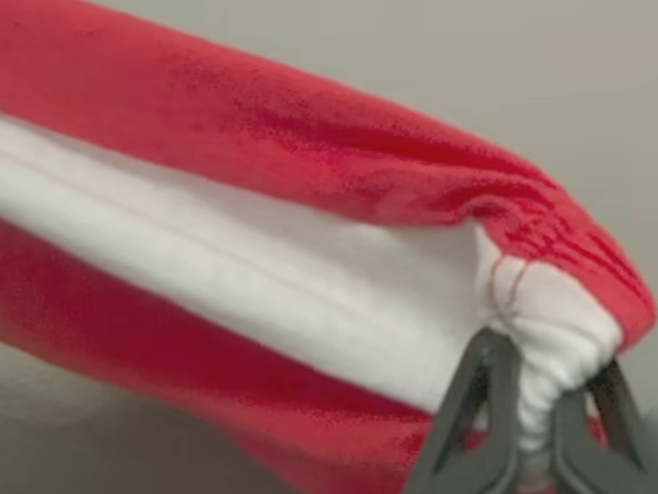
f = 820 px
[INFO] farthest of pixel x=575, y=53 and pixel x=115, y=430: Pixel x=575, y=53
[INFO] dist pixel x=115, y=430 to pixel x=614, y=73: 32 centimetres
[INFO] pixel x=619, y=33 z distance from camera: 44 centimetres
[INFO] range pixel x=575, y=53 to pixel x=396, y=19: 12 centimetres
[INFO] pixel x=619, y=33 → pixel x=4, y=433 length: 36 centimetres
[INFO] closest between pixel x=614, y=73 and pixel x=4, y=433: Pixel x=4, y=433
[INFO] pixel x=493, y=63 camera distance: 49 centimetres
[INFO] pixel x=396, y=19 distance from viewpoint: 52 centimetres
